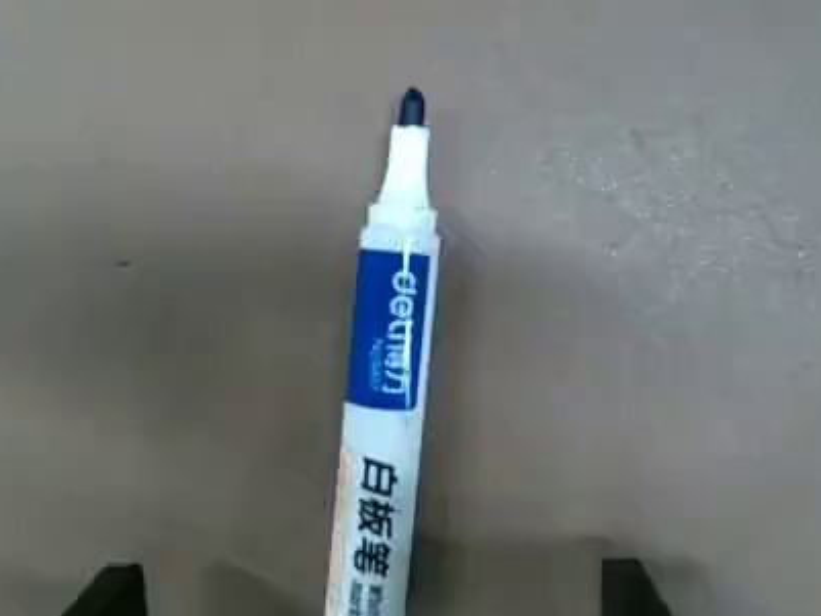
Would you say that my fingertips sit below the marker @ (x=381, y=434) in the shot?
yes
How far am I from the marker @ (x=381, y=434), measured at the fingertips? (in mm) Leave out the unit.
32
